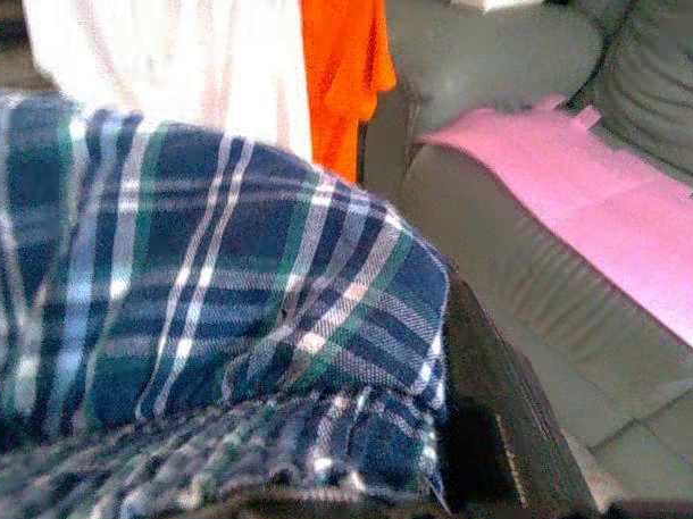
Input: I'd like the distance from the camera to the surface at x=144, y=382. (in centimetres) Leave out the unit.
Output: 7.7
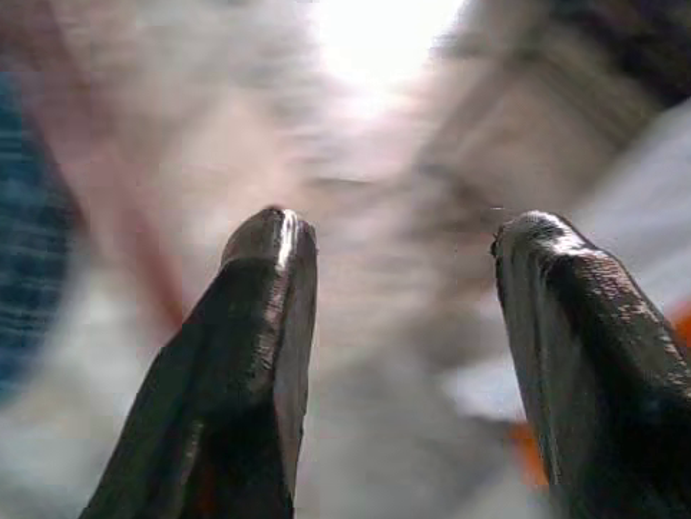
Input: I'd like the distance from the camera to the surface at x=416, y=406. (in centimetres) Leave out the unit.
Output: 93.5
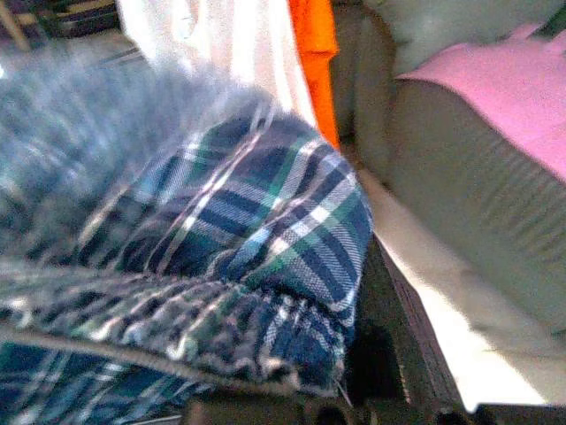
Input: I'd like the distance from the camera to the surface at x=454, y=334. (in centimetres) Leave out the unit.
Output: 79.0
